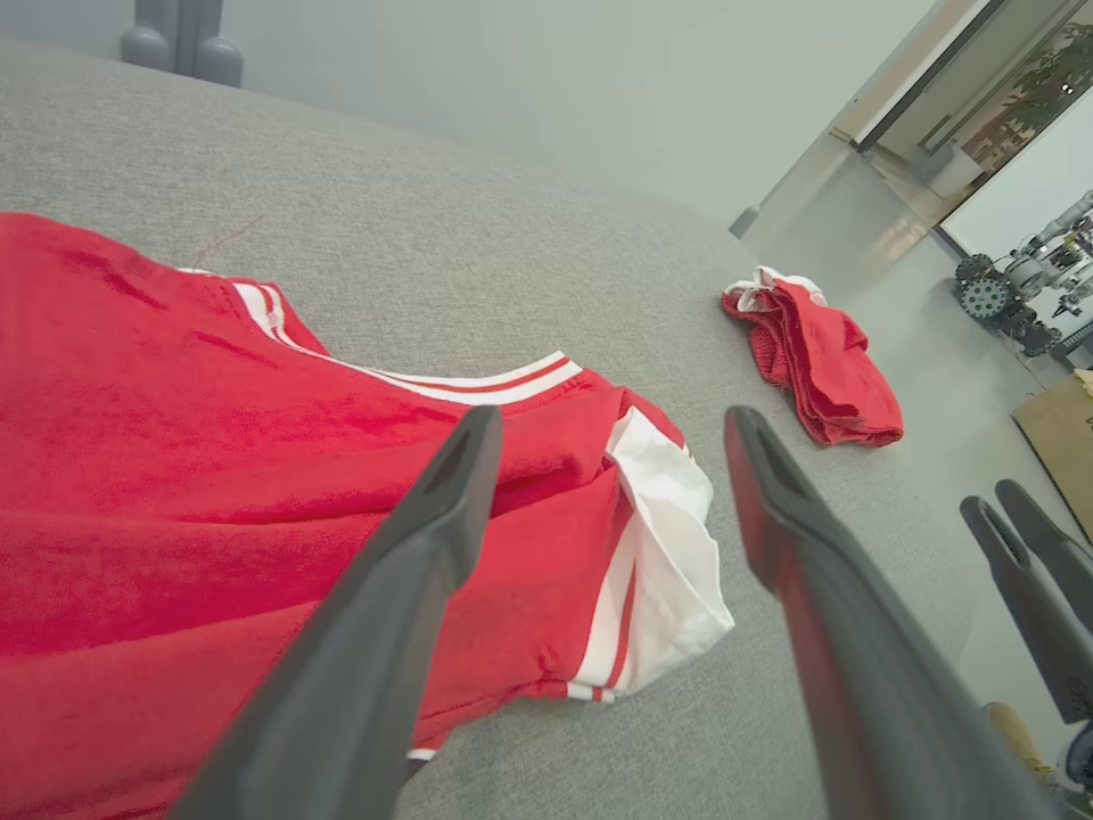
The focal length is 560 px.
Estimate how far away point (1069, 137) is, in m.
3.543
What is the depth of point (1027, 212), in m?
3.718
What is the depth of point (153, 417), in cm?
13.7
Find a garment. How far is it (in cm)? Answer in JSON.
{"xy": [810, 343], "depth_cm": 41.5}
